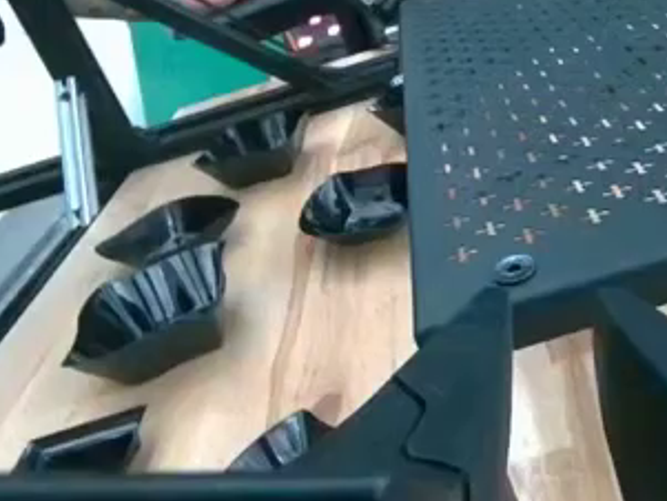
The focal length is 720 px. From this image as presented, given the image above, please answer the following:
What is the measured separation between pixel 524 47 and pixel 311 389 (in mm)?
201

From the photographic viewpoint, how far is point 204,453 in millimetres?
369

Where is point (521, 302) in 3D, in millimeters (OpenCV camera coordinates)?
(36, 10, 136)

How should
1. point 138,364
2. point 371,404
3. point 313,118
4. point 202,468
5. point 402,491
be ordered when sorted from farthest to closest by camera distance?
point 313,118, point 138,364, point 202,468, point 371,404, point 402,491

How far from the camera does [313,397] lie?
1.212 ft

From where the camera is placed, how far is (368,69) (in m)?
0.739

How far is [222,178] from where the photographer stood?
64.1 centimetres

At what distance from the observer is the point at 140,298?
47.4 centimetres

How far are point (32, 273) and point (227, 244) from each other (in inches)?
7.46

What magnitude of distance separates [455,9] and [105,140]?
513 millimetres

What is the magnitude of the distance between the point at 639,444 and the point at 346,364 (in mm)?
303

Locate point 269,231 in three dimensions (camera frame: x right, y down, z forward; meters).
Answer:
(-0.044, -0.015, 0.545)

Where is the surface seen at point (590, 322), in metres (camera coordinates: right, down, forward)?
(0.050, 0.014, 0.135)

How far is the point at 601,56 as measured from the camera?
23.0 centimetres

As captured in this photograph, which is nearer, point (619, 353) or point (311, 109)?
point (619, 353)

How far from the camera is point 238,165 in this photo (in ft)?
2.067

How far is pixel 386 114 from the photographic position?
62.0 centimetres

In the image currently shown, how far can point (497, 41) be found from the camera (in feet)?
0.925

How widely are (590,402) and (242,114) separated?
55.3 centimetres

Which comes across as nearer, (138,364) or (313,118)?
(138,364)

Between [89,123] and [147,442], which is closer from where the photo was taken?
[147,442]

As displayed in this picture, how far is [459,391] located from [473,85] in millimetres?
194

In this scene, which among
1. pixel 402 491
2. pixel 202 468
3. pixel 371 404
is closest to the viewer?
pixel 402 491
